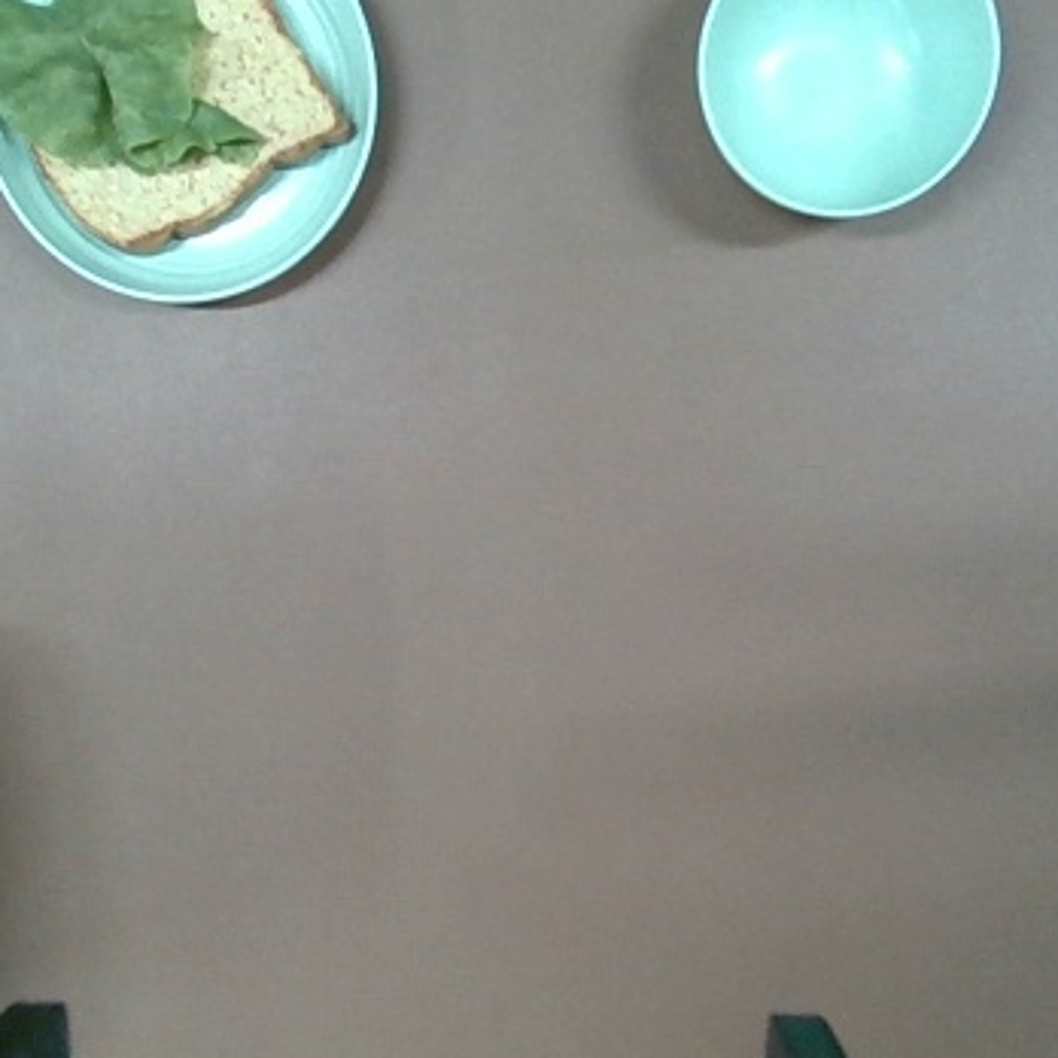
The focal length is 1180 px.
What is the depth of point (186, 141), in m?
0.57
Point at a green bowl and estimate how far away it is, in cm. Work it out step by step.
Position in the image: (852, 44)
Edge pixels: (700, 59), (998, 59)
Span in pixels = 998 − 700 = 298 px
True span ≈ 13.5 cm
Depth = focal length × true span / span in pixels = 1180 × 13.5 / 298 = 53.5 cm
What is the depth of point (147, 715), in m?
0.65
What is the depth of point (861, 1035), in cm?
66.3
